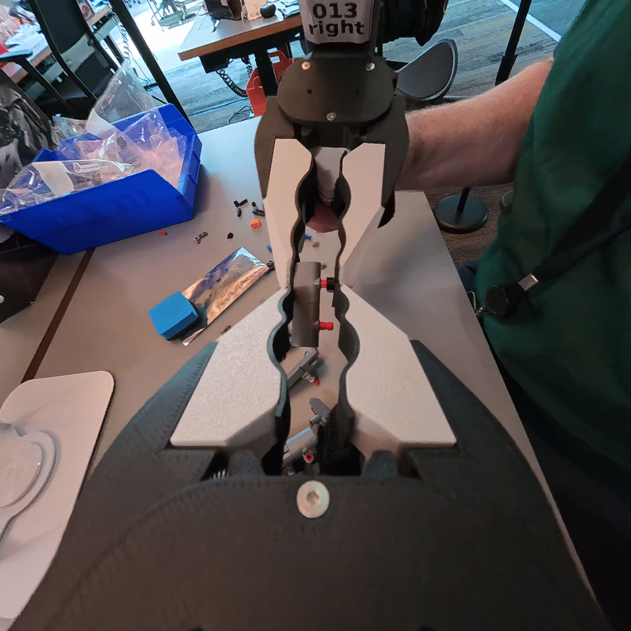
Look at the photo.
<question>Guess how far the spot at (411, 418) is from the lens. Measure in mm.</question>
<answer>68mm.</answer>
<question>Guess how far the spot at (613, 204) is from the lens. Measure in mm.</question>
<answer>153mm.</answer>
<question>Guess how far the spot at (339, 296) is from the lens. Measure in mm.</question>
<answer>122mm.</answer>
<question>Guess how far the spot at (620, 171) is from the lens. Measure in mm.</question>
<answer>146mm.</answer>
